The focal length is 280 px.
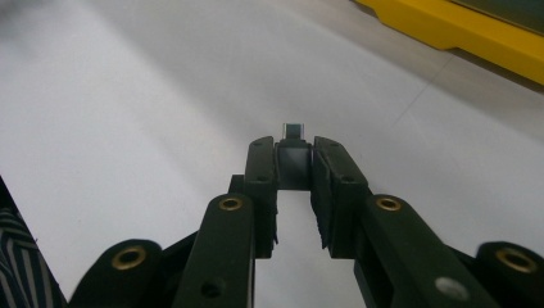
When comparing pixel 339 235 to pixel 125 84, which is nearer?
pixel 339 235

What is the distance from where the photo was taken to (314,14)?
0.23 metres

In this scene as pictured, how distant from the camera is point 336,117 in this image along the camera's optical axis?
18.5 cm

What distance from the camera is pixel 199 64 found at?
8.93 inches

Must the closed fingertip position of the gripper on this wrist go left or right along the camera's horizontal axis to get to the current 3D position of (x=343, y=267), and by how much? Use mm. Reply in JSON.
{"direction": "right", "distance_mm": 29}

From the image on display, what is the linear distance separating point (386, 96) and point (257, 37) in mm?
114

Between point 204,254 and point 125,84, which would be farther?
point 125,84

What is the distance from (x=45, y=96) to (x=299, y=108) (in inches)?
8.70

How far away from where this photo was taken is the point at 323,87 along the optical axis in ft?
0.65

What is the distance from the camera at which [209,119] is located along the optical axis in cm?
20.2

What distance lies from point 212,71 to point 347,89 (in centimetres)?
10.5

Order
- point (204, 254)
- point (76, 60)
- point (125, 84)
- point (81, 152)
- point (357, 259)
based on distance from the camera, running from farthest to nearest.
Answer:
point (76, 60) > point (125, 84) > point (81, 152) > point (357, 259) > point (204, 254)

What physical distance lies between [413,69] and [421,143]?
0.185 ft

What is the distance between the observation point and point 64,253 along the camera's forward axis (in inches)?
6.88

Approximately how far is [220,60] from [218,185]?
0.11 metres

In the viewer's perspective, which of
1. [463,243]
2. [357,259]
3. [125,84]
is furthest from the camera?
[125,84]

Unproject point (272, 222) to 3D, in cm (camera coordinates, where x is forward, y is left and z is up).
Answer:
(8.0, 0.0, -2.0)

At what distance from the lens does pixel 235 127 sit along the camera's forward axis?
19.5 cm

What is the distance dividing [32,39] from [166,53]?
0.16m

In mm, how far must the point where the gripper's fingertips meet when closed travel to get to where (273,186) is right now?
34

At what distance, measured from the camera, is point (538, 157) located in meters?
0.15

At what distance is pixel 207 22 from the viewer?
0.25 metres

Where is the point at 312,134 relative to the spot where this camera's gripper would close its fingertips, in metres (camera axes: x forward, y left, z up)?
(0.071, -0.018, 0.019)

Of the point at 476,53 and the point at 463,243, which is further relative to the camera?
the point at 476,53

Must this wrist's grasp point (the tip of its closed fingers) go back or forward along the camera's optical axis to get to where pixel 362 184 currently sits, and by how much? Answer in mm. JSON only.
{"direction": "back", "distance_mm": 37}

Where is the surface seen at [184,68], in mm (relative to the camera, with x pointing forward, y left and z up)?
(228, 71, 70)

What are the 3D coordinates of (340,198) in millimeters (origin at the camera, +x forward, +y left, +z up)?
(77, -19, -12)
